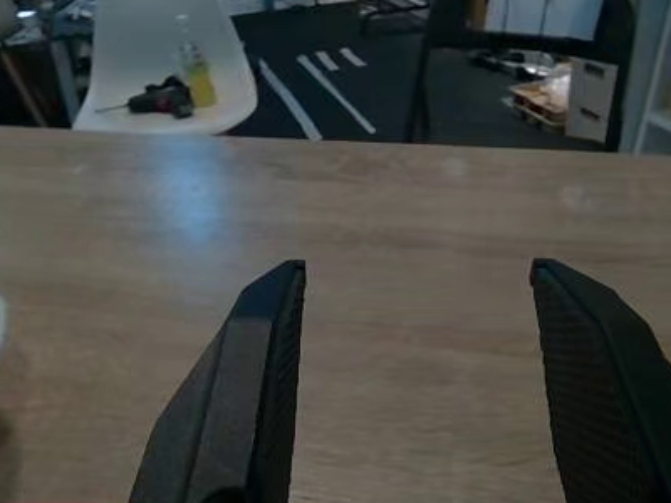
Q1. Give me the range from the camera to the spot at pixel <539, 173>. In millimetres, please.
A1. 484 millimetres, roughly.

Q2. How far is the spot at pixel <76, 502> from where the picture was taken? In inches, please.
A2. Close to 10.4 inches.

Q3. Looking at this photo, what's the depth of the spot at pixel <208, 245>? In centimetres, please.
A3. Approximately 42.4 centimetres.

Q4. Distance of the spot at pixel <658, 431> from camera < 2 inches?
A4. nope

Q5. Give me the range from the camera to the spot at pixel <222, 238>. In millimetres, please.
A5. It's about 429 millimetres away.

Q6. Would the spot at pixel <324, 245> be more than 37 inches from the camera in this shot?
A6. nope

